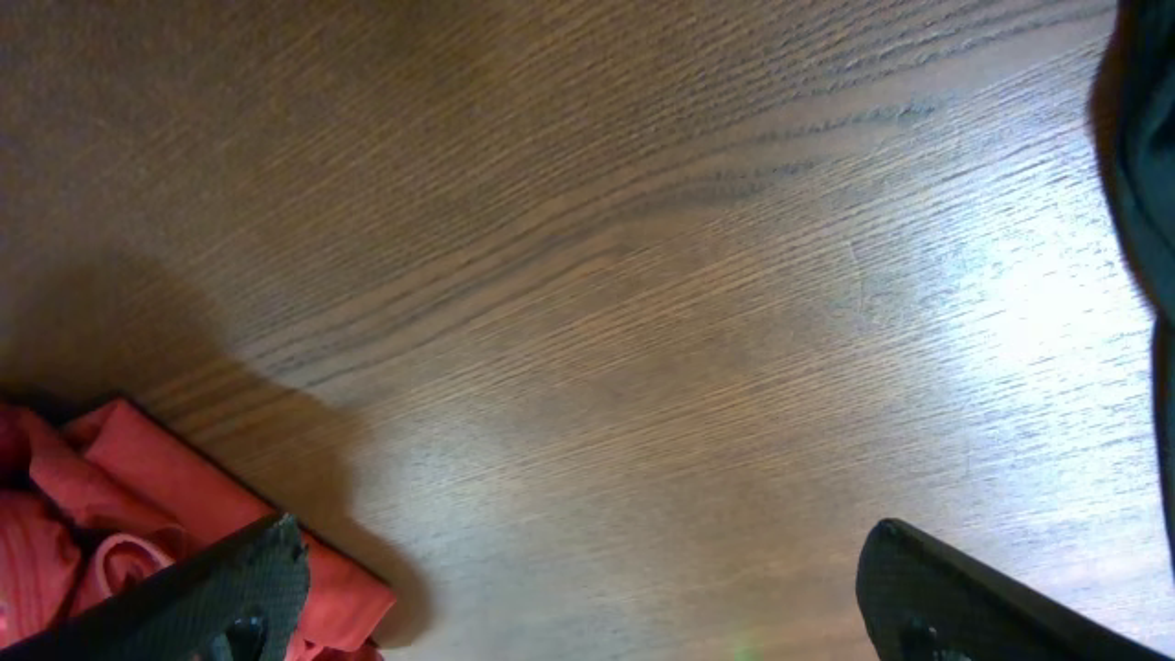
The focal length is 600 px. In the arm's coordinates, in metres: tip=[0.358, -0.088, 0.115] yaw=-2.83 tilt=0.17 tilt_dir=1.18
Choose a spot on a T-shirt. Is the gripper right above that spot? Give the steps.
T-shirt: pixel (111, 496)
Spot straight below the gripper: (624, 235)
Offset right in the image ~ -0.225 m
Offset up in the image ~ -0.126 m
Image right, in the arm's axes = (cos(yaw), sin(yaw)) = (cos(-2.83), sin(-2.83)) = (-0.952, -0.307)
Image up, in the arm's axes = (-sin(yaw), cos(yaw)) = (0.307, -0.952)
Move = offset right * image right + offset up * image up = -0.225 * (-0.952, -0.307) + (-0.126) * (0.307, -0.952) = (0.176, 0.189) m
Target = tip + move = (0.358, -0.088) + (0.176, 0.189) = (0.534, 0.101) m
Distance to move = sqrt(0.176**2 + 0.189**2) = 0.258 m
Lined up (within 0.02 m)? 0.258 >= 0.02, so no
